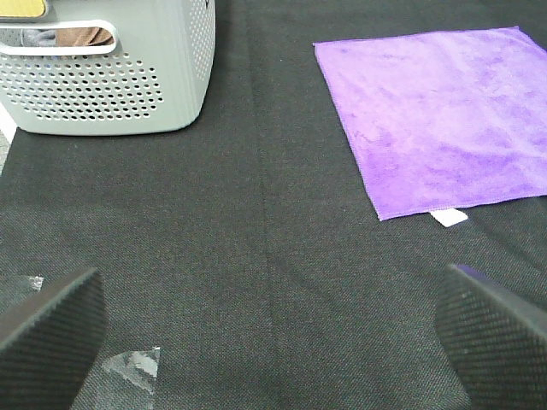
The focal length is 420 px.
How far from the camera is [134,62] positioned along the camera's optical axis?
341mm

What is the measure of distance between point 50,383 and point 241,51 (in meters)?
0.459

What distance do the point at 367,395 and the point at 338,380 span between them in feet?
0.062

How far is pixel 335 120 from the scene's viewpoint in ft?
1.406

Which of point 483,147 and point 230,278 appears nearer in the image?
point 230,278

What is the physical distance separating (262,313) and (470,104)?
12.38 inches

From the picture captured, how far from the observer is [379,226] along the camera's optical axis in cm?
34.4

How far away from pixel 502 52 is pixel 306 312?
0.409m

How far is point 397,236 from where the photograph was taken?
13.32 inches

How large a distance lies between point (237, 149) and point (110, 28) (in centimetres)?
14.6

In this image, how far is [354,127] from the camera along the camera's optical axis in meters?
0.423

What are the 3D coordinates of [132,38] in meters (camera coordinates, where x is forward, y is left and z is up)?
(0.325, 0.107, 0.113)

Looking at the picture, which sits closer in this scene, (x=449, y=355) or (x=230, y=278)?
(x=449, y=355)

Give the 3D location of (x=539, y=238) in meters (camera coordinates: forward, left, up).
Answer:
(0.339, -0.213, -0.042)

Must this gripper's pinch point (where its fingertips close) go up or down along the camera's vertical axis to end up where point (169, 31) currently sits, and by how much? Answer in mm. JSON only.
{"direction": "up", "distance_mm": 152}

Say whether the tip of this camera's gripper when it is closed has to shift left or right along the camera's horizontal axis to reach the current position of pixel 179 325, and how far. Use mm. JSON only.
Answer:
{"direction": "left", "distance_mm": 63}

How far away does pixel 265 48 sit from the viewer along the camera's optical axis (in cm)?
50.9

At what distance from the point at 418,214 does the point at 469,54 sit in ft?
0.839

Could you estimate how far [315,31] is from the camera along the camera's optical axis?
536mm

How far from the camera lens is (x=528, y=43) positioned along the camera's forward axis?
523 millimetres

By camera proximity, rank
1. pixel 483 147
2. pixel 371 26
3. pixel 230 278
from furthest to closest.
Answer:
pixel 371 26 > pixel 483 147 > pixel 230 278

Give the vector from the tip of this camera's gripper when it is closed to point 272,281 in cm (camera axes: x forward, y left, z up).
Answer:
(19.0, 0.0, -3.9)

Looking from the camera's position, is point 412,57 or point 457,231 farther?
point 412,57

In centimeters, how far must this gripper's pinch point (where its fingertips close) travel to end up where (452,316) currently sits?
4.9

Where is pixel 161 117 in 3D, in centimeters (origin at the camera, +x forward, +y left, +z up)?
(38.7, 10.1, 6.3)

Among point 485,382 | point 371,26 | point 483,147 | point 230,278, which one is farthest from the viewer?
point 371,26

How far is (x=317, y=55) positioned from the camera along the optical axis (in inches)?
19.73
